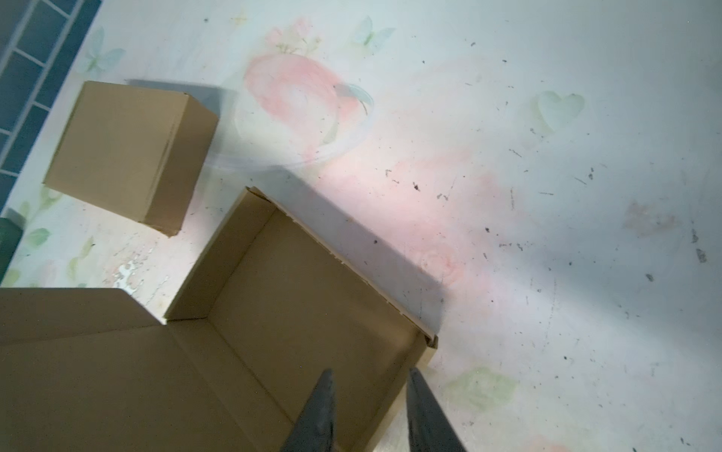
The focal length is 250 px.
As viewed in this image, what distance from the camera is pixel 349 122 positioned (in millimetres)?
266

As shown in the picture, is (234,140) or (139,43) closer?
(234,140)

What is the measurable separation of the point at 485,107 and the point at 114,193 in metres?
0.400

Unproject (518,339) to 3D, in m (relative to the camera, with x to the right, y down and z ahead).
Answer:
(0.114, 0.073, 0.193)

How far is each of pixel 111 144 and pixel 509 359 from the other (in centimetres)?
46.6

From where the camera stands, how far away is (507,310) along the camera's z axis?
19.8 cm

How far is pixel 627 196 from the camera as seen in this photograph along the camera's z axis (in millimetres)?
190

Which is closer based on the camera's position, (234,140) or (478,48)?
(478,48)

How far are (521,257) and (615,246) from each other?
2.46 inches

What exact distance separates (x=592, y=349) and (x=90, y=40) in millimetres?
778

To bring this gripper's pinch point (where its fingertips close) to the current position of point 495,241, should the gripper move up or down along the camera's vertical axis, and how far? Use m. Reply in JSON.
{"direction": "up", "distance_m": 0.047}

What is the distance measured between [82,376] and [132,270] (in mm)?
213

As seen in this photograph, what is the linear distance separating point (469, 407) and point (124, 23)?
2.243 feet

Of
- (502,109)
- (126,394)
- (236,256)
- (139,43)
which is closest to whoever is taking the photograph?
(126,394)

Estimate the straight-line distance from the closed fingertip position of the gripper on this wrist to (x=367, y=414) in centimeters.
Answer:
14.6

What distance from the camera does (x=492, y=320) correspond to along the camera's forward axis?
20.0cm

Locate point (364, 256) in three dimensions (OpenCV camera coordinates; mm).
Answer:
(-2, 18, 237)

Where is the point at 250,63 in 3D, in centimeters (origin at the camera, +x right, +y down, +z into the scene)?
(-14.8, -20.3, 32.0)

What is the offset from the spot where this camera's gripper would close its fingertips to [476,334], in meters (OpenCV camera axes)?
(0.087, 0.021, 0.107)

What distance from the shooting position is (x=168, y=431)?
15.2 centimetres

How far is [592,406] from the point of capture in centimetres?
17.5

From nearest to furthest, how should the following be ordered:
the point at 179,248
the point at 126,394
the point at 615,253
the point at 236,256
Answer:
the point at 126,394 < the point at 615,253 < the point at 236,256 < the point at 179,248

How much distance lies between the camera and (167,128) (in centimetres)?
27.8

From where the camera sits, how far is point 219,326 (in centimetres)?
26.3

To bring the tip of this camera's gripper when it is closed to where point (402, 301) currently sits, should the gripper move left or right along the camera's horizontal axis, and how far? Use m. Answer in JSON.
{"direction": "right", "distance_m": 0.031}

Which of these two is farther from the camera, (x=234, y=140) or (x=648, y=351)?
(x=234, y=140)

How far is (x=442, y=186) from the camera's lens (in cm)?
22.8
